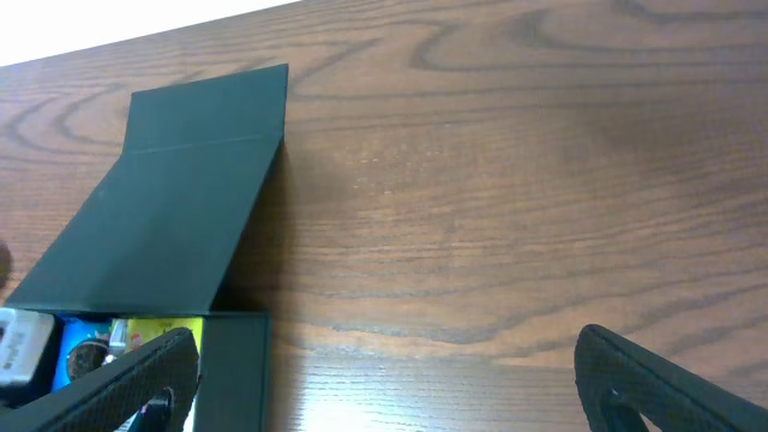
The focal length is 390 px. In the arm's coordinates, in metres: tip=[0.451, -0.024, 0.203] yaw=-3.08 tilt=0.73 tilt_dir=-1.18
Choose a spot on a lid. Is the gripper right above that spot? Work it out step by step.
Lid: pixel (137, 257)
Going straight down, the gripper lands at: (460, 330)
Error right in the image ≈ -0.250 m
Error up in the image ≈ 0.054 m
Image right, in the arm's axes = (cos(yaw), sin(yaw)) = (cos(-3.08), sin(-3.08)) = (-0.998, -0.062)
Image up, in the arm's axes = (-sin(yaw), cos(yaw)) = (0.062, -0.998)
Move = error right × image right + error up × image up = -0.250 × (-0.998, -0.062) + 0.054 × (0.062, -0.998) = (0.253, -0.038) m
New position = tip + move = (0.451, -0.024) + (0.253, -0.038) = (0.704, -0.062) m
Distance to move = √(0.253² + (-0.038)²) = 0.256 m
Lined up (within 0.02 m)? 0.256 ≥ 0.02, so no
